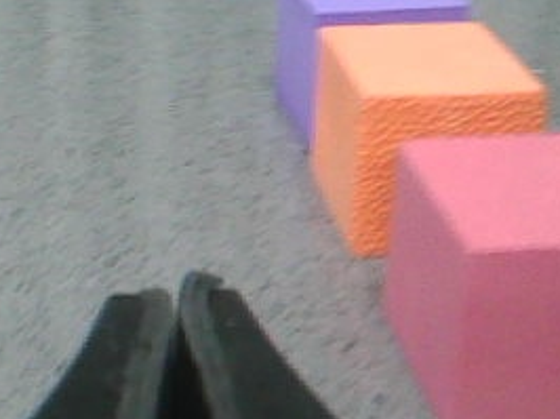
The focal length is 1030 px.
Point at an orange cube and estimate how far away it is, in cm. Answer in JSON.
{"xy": [394, 83], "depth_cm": 32.8}
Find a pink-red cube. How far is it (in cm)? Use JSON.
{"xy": [550, 276], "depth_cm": 24.3}
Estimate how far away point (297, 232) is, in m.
0.359
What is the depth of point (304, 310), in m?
0.317
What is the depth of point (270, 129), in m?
0.434
